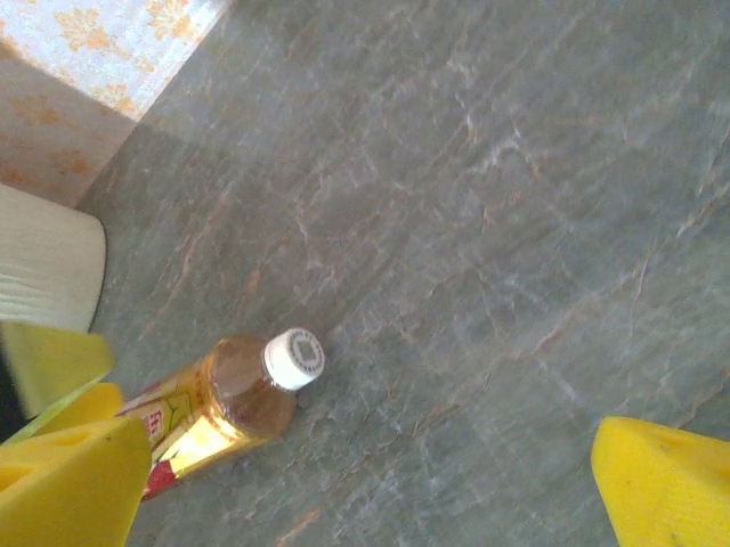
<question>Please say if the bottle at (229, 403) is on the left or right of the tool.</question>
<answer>Left</answer>
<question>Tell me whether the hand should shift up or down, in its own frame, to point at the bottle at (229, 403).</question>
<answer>Down</answer>
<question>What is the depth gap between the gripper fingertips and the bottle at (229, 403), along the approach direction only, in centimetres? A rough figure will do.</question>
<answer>11 cm</answer>
